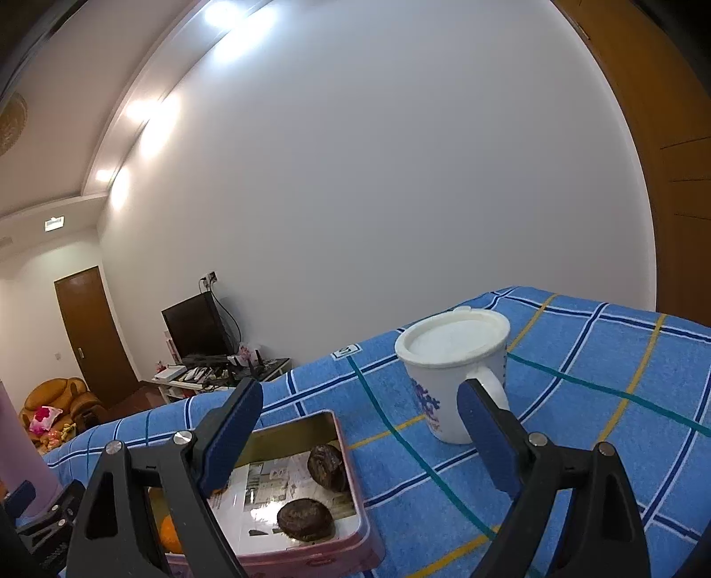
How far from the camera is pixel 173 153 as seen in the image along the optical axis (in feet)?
4.941

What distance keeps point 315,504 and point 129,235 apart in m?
3.239

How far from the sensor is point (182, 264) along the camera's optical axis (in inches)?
69.50

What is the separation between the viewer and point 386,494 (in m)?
0.181

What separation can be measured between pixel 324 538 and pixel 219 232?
1.736m

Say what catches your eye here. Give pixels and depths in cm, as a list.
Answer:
- white mug (448, 378): 18.5 cm
- pink tin box (296, 485): 21.0 cm

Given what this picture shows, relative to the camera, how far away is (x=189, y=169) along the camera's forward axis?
147.6 cm

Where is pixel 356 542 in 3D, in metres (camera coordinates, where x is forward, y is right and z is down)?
(0.109, -0.001, 0.129)

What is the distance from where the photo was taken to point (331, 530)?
5.71 inches

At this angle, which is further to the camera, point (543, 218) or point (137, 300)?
point (137, 300)

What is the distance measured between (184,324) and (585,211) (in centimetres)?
247.1

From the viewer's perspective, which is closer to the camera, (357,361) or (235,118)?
(357,361)

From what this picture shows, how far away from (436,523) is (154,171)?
2.721 meters

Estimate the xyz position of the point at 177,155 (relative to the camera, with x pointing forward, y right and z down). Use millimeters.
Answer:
(1493, -1378, -1147)

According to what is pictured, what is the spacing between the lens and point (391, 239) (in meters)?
1.136

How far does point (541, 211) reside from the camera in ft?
2.756

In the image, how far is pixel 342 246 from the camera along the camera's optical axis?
48.52 inches

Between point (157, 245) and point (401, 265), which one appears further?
point (157, 245)
